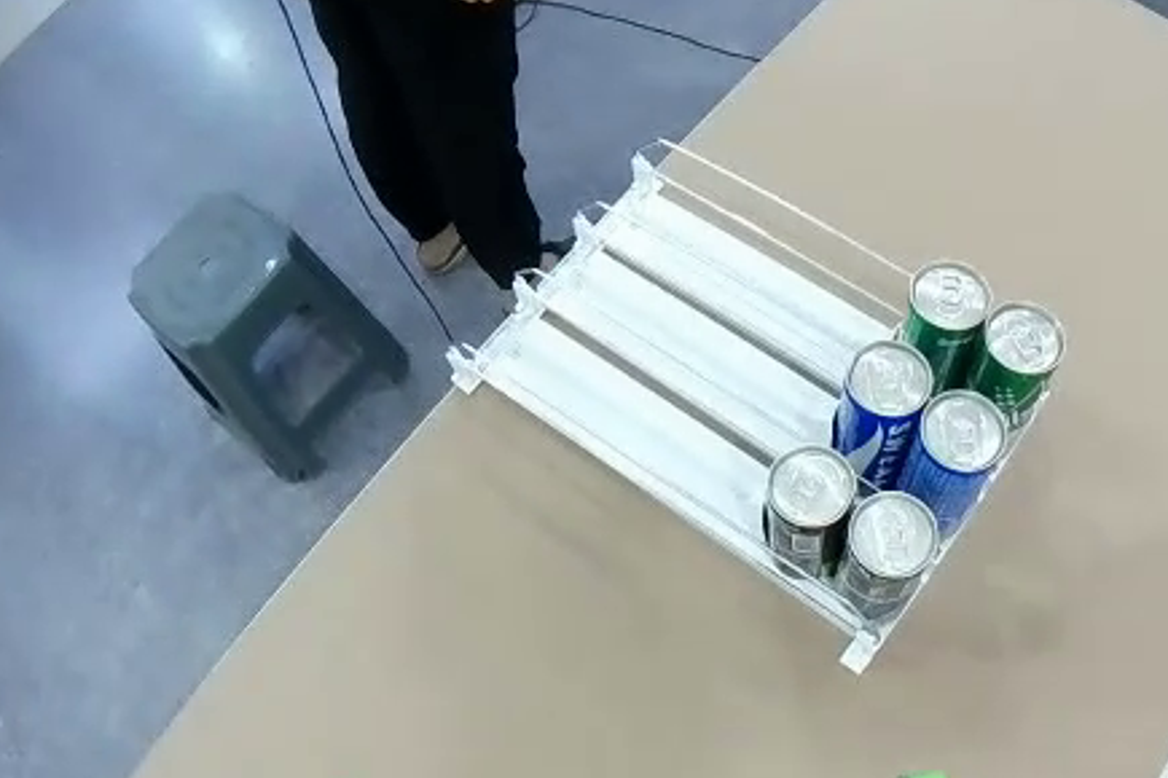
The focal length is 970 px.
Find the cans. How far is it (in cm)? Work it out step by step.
Location: (908, 422)
Endpoints: (840, 397), (915, 425)
Apparent size = √((915 − 840)² + (425 − 397)²) = 80 px
Physical size ≈ 4.7 cm
Depth = focal length × physical size / apparent size = 970 × 4.7 / 80 = 57.0 cm
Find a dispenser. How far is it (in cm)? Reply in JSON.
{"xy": [656, 342], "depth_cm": 73.2}
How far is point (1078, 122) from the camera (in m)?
0.773
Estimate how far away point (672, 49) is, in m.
2.034
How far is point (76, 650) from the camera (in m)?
1.642
